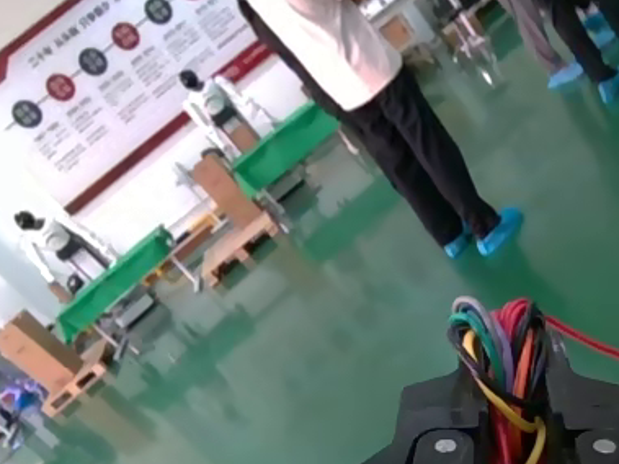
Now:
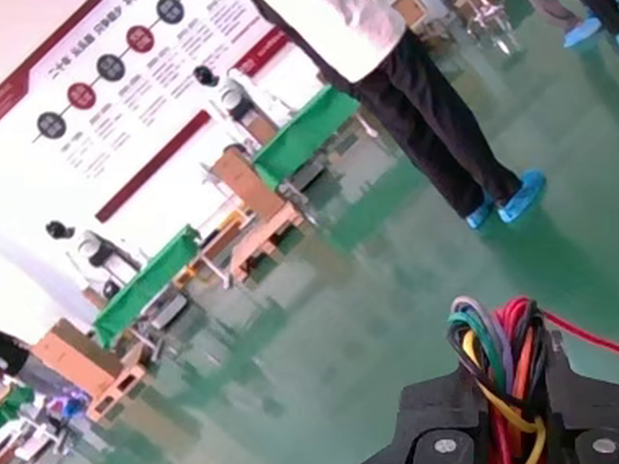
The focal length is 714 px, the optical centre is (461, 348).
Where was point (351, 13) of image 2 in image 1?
[351, 48]
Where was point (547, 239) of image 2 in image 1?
[521, 273]
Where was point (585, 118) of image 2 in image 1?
[563, 160]
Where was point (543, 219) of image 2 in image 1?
[518, 255]
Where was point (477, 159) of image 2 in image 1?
[460, 192]
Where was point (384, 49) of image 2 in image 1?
[380, 84]
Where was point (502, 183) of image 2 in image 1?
[481, 217]
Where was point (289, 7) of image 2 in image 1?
[290, 33]
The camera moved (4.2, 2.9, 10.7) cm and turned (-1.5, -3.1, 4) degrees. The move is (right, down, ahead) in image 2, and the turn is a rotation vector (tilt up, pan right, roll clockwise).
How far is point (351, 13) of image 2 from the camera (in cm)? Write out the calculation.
Match in image 1: (351, 48)
Lens distortion: small
Corrected for the turn = (351, 48) rotated by (1.5, 3.1, -4) degrees = (368, 35)
Parallax in y = 35 − 13 = 22 px
Pixels from centre = 35 − 348 = -313 px
Depth = (focal length × move down − pixels from centre × move ahead) ÷ parallax = (714 × 2.9 − (-313) × 10.7) ÷ 22 = (2070.6 − (-3349.1)) ÷ 22 = 5419.7 ÷ 22 = 246.3 cm
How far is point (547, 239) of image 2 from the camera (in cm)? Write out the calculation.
Match in image 1: (521, 273)
Lens distortion: small
Corrected for the turn = (521, 273) rotated by (1.5, 3.1, -4) degrees = (554, 248)
Parallax in y = 248 − 239 = 9 px, too small to triangulate
Estimated depth ≈ 280.4 cm
